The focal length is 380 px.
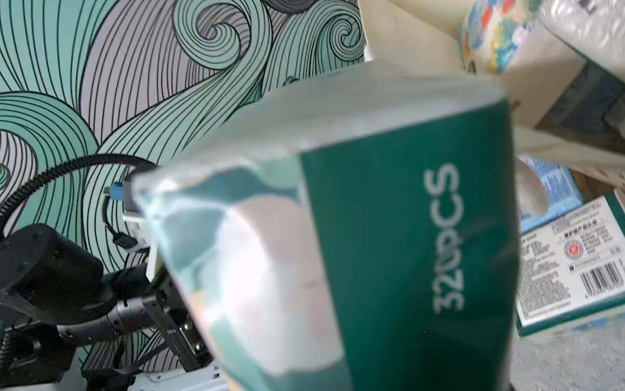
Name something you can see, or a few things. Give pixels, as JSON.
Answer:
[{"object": "white cartoon-elephant tissue pack", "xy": [355, 263]}]

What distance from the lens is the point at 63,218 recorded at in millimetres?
714

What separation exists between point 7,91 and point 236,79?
333 millimetres

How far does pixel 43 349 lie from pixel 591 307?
49.6 cm

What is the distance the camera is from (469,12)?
1.058 feet

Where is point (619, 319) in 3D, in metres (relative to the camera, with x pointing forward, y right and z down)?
(0.315, 0.277, 0.106)

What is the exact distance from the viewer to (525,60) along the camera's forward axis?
235mm

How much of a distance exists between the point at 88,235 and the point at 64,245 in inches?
16.16

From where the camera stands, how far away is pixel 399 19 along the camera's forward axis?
33.0 cm

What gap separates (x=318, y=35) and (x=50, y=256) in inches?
24.16

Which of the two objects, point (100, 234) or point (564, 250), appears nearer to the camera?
point (564, 250)

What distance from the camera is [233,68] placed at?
29.69 inches

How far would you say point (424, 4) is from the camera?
13.12 inches

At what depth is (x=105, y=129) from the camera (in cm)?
70.7

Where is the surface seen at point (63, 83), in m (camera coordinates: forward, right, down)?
(0.664, -0.391, -0.172)

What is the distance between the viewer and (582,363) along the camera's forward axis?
350mm

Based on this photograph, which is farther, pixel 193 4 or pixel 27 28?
pixel 193 4

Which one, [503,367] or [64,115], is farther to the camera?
[64,115]
